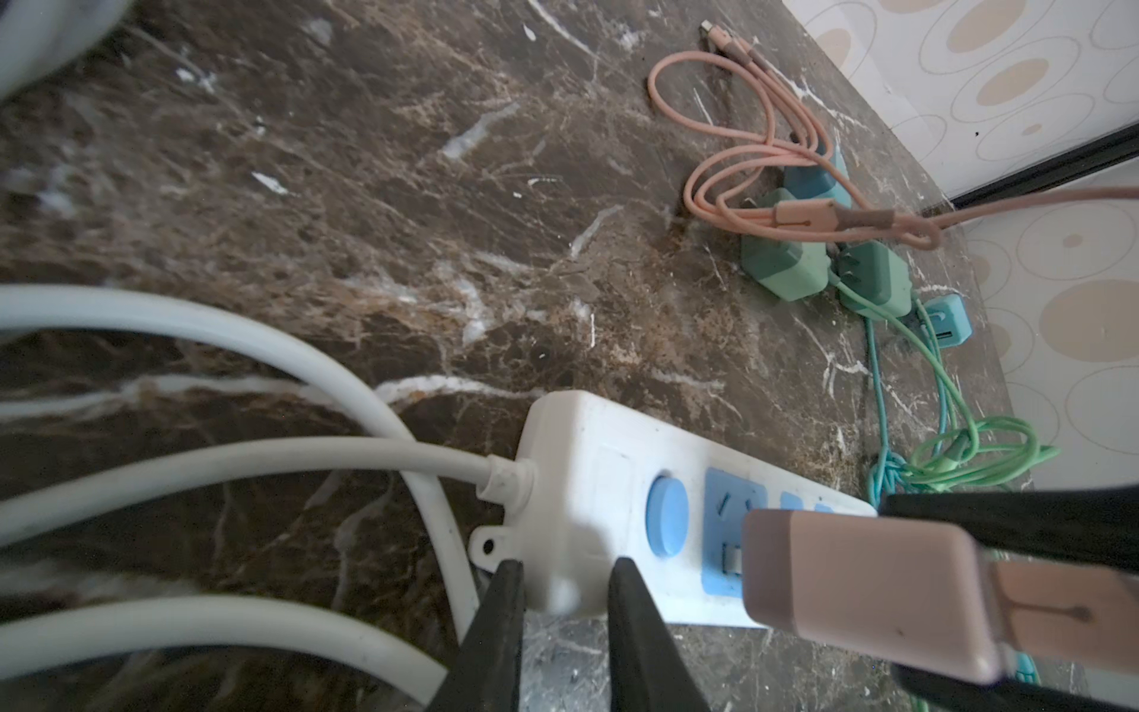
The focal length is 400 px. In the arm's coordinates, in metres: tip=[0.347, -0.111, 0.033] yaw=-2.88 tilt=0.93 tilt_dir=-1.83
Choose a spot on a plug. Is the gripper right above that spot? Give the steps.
Plug: pixel (864, 592)
Where the gripper would land: (560, 586)
Error right in the picture ≈ 0.048 m
Error up in the picture ≈ 0.001 m
Picture right, in the arm's axes = (cos(yaw), sin(yaw)) = (cos(-2.88), sin(-2.88)) = (-0.966, -0.259)
Picture up, in the arm's axes = (-sin(yaw), cos(yaw)) = (0.259, -0.966)
Move = error right × picture right + error up × picture up = 0.048 × (-0.966, -0.259) + 0.001 × (0.259, -0.966) = (-0.046, -0.013) m
New position = tip + move = (0.347, -0.111) + (-0.046, -0.013) = (0.301, -0.124) m
Length of the move = √((-0.046)² + (-0.013)²) = 0.048 m
Lined up (within 0.02 m)? 0.048 ≥ 0.02, so no
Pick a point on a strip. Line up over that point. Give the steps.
Strip: pixel (616, 493)
Where the gripper would land: (560, 586)
Error right in the picture ≈ 0.015 m
Error up in the picture ≈ 0.020 m
Picture right, in the arm's axes = (cos(yaw), sin(yaw)) = (cos(-2.88), sin(-2.88)) = (-0.966, -0.259)
Picture up, in the arm's axes = (-sin(yaw), cos(yaw)) = (0.259, -0.966)
Move = error right × picture right + error up × picture up = 0.015 × (-0.966, -0.259) + 0.020 × (0.259, -0.966) = (-0.009, -0.023) m
New position = tip + move = (0.347, -0.111) + (-0.009, -0.023) = (0.338, -0.134) m
Length of the move = √((-0.009)² + (-0.023)²) = 0.025 m
Already lined up (within 0.02 m)? 0.025 ≥ 0.02, so no
